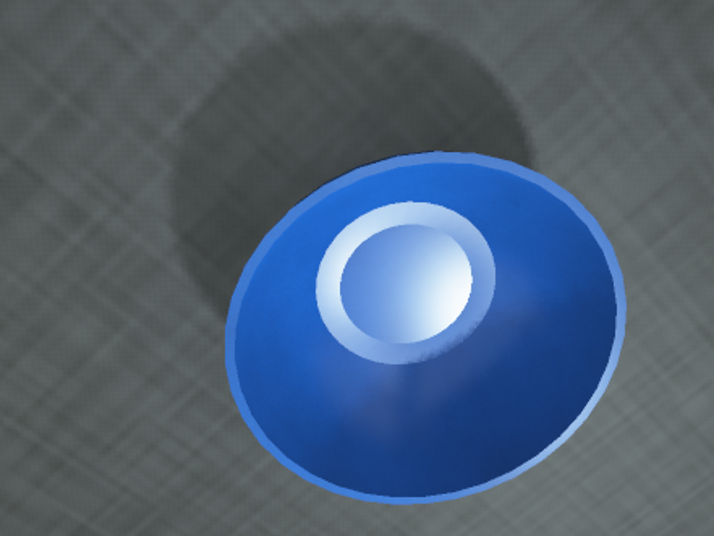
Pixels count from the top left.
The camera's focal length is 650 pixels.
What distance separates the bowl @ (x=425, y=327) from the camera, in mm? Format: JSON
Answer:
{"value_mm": 244}
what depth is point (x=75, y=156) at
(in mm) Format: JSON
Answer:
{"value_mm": 207}
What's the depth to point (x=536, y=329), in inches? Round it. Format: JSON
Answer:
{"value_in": 9}
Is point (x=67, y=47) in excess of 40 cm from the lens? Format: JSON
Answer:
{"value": false}
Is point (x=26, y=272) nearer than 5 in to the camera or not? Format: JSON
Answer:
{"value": false}
